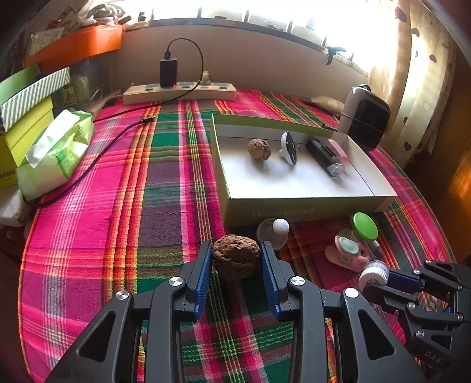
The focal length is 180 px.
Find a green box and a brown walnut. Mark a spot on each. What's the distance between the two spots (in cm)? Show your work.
Green box: at (294, 208), depth ≈ 14.1 cm
Brown walnut: at (236, 255), depth ≈ 10.3 cm
Offset across the image ≈ 5.4 cm
Depth offset = 14.1 - 10.3 = 3.8 cm
Straight-line distance = sqrt(offset across the image^2 + depth offset^2) = sqrt(5.4^2 + 3.8^2) = 6.6 cm
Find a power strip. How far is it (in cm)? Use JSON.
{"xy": [179, 91], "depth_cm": 31.7}
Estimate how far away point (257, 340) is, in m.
0.094
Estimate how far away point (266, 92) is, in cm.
48.1
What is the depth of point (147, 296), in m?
0.069
